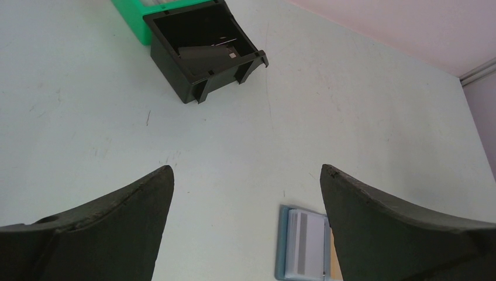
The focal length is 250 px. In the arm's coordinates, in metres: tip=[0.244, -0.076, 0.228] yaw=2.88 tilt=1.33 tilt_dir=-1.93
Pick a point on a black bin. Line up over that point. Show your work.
Black bin: at (205, 55)
Going straight down, the gripper lands at: (186, 218)
Gap right in the image ≈ -0.002 m
Gap up in the image ≈ 0.247 m
Image right, in the arm's axes = (cos(yaw), sin(yaw)) = (cos(2.88), sin(2.88)) = (-0.966, 0.259)
Image up, in the arm's axes = (-sin(yaw), cos(yaw)) = (-0.259, -0.966)
Move = gap right * image right + gap up * image up = -0.002 * (-0.966, 0.259) + 0.247 * (-0.259, -0.966) = (-0.062, -0.239) m
Goal = tip + move = (0.244, -0.076) + (-0.062, -0.239) = (0.182, -0.315) m
Length of the move = sqrt((-0.062)^2 + (-0.239)^2) = 0.247 m
Already lined up (within 0.02 m)? 0.247 >= 0.02, so no
